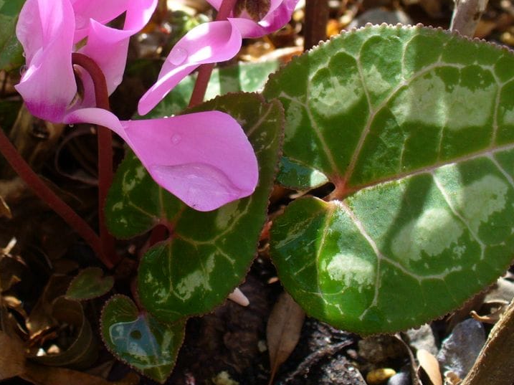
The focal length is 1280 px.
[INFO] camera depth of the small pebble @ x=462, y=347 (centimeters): 22
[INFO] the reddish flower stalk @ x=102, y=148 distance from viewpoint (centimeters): 21
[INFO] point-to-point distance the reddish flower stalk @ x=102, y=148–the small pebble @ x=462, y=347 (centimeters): 7
